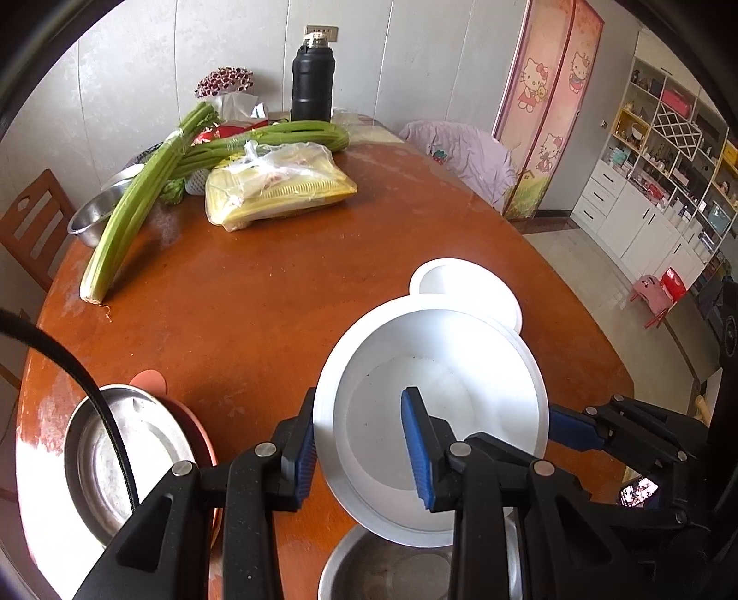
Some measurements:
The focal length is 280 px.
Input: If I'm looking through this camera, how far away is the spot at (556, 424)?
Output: 11.0 cm.
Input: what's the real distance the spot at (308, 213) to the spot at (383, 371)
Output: 31.1 cm.
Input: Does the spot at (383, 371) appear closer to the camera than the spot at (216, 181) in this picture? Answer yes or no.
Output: Yes.
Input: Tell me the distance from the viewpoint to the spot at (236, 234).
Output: 34.2 cm.
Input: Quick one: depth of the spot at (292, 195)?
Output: 33.8 cm.
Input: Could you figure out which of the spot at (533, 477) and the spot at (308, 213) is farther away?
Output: The spot at (308, 213).
